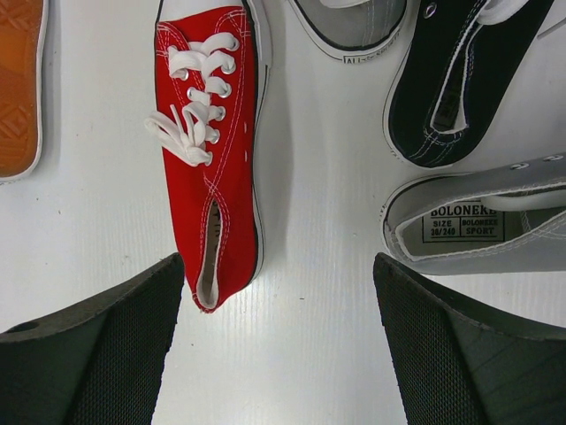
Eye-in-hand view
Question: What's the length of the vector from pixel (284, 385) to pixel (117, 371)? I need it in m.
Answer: 0.224

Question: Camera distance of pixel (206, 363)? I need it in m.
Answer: 0.301

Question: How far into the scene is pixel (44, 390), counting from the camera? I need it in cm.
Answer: 6.3

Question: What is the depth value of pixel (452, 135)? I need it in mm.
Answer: 166

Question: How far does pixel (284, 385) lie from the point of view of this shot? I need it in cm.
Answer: 28.4

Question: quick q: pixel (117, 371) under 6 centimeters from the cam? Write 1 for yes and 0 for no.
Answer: 0

